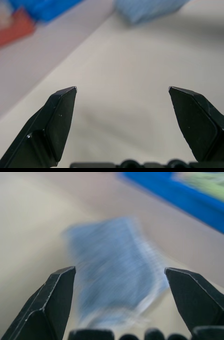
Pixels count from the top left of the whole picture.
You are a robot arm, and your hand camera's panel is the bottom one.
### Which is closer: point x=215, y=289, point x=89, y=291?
point x=215, y=289

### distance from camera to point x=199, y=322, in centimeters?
7

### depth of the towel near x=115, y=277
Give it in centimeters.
20

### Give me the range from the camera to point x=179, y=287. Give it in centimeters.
8

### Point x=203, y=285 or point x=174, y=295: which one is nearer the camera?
point x=203, y=285

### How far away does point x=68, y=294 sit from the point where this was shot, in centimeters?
9

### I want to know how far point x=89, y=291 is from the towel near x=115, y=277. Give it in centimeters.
4

